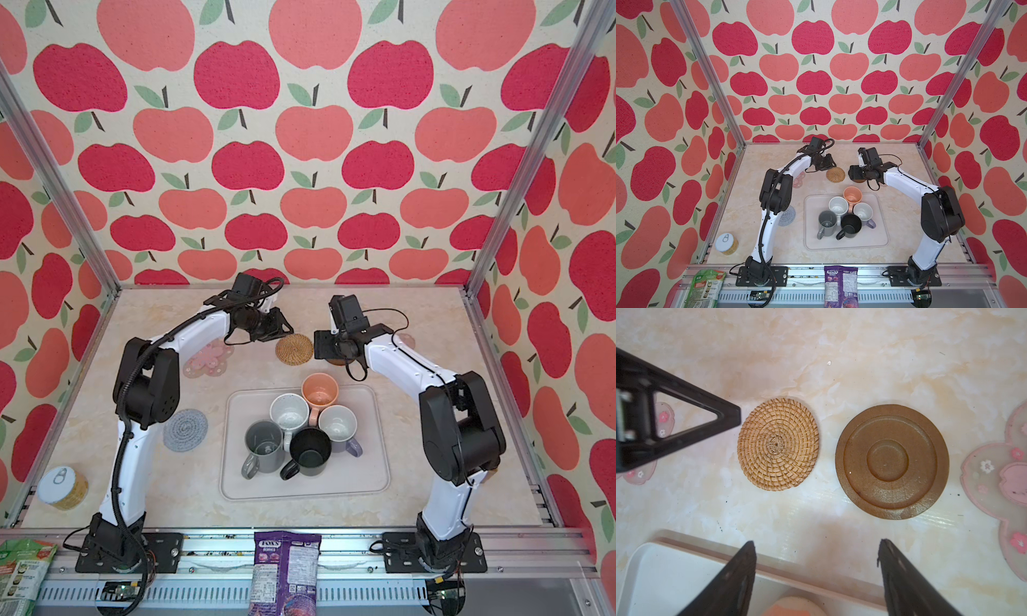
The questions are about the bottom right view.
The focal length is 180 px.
[request] How far forward until the jaws are level with the brown coaster @ (891, 460) in cm?
[reply] 10.0 centimetres
[request] Side of the brown coaster @ (891, 460) with respect to the end effector: left or right?
[reply] Right
